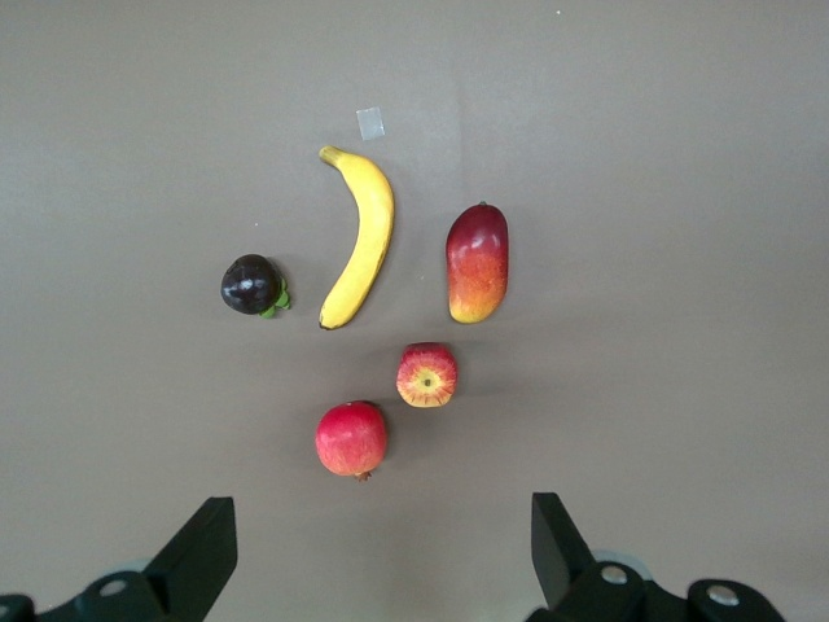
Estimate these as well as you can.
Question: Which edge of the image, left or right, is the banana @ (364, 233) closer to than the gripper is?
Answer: left

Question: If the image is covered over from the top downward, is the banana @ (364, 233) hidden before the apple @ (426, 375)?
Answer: yes

